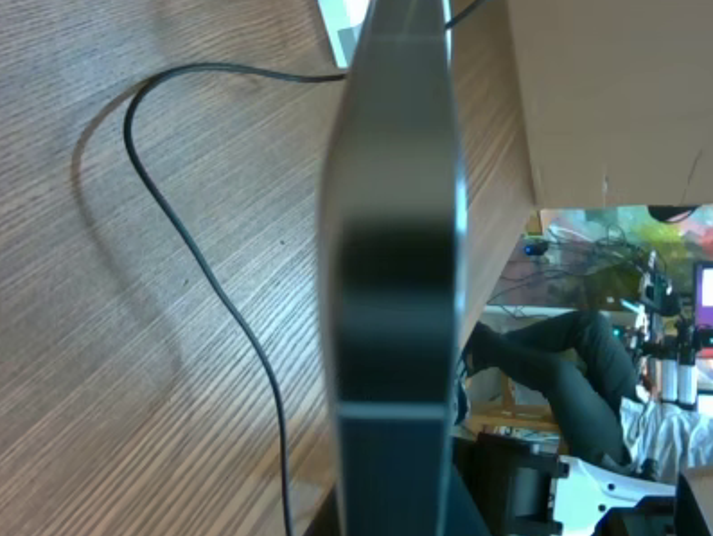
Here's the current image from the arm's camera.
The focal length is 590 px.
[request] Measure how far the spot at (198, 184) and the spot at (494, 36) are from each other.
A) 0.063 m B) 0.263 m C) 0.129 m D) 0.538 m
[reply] D
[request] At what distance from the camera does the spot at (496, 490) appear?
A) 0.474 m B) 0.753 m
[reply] A
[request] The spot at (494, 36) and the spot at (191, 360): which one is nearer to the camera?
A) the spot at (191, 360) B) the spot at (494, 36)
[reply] A
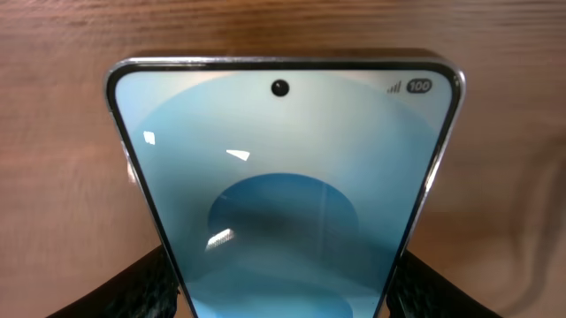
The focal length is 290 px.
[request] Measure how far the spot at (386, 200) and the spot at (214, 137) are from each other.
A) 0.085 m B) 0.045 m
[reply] B
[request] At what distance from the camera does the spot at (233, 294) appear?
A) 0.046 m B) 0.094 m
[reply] B
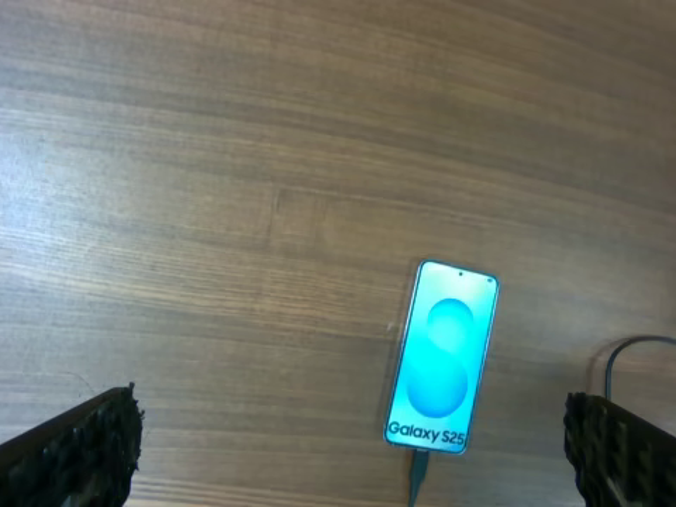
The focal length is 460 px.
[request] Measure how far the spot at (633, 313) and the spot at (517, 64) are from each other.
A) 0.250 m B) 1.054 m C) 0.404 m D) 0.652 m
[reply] A
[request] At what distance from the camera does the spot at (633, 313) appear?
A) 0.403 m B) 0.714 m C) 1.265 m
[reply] A
